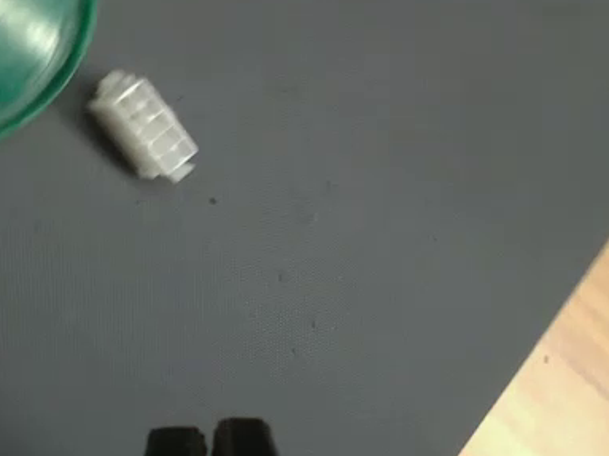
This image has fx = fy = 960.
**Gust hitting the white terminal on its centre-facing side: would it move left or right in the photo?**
left

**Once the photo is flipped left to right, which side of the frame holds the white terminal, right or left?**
right

